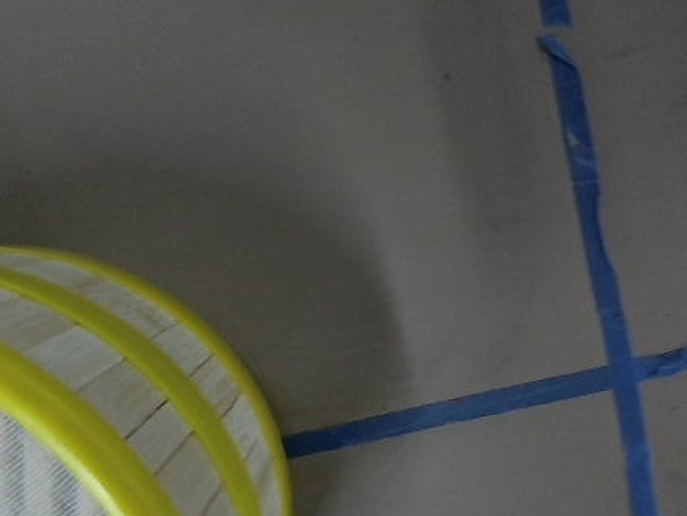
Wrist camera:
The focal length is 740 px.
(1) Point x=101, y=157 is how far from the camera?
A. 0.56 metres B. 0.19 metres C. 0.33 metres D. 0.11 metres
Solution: C
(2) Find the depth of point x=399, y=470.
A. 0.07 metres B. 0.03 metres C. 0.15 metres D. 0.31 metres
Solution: D
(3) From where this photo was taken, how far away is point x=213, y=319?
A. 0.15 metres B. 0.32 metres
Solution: B
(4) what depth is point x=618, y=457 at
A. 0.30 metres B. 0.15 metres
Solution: A
